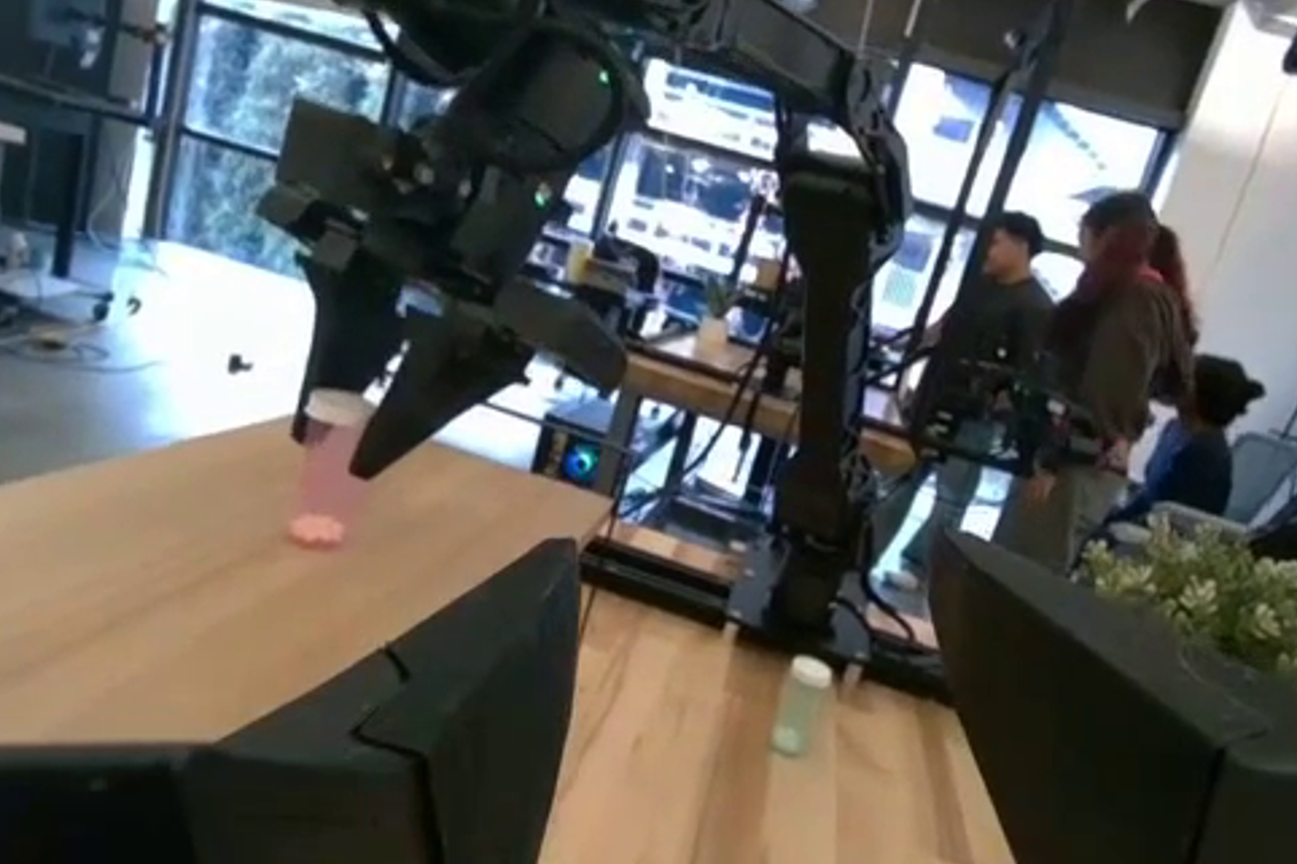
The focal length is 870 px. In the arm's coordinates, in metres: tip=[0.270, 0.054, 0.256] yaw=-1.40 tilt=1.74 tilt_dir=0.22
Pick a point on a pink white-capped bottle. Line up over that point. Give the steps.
Pink white-capped bottle: pixel (316, 480)
Spot straight below the gripper: below the picture
Error right in the picture ≈ -0.136 m
Error up in the picture ≈ 0.240 m
Picture right, in the arm's axes = (cos(yaw), sin(yaw)) = (cos(-1.40), sin(-1.40)) = (0.170, -0.985)
Picture up, in the arm's axes = (-sin(yaw), cos(yaw)) = (0.985, 0.170)
Move = error right × picture right + error up × picture up = -0.136 × (0.170, -0.985) + 0.240 × (0.985, 0.170) = (0.213, 0.175) m
Target = tip + move = (0.270, 0.054) + (0.213, 0.175) = (0.483, 0.229) m
Length of the move = √(0.213² + 0.175²) = 0.276 m
Lined up to begin with (within 0.02 m)? 0.276 ≥ 0.02, so no
